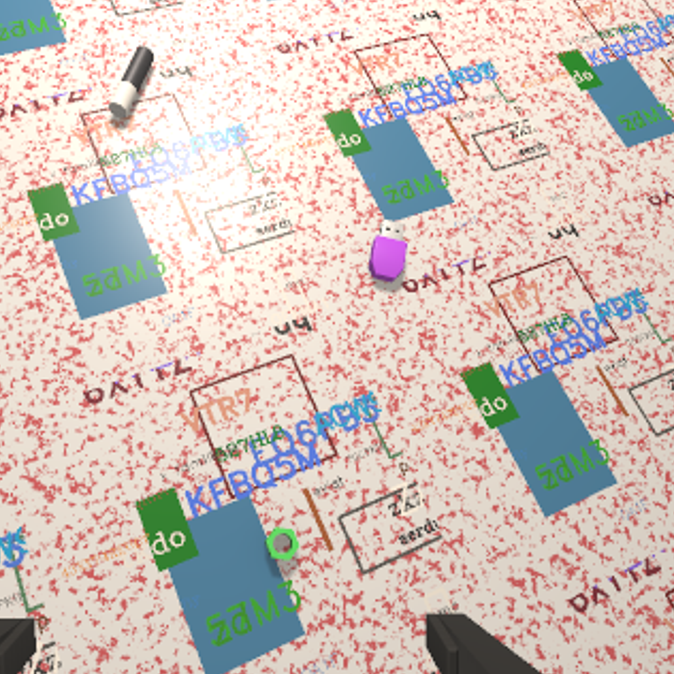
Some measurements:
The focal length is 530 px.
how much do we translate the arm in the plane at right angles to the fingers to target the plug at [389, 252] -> right 7.1 cm / up 11.5 cm
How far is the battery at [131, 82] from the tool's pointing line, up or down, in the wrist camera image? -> up 21.0 cm
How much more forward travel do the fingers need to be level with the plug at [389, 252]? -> 16.8 cm
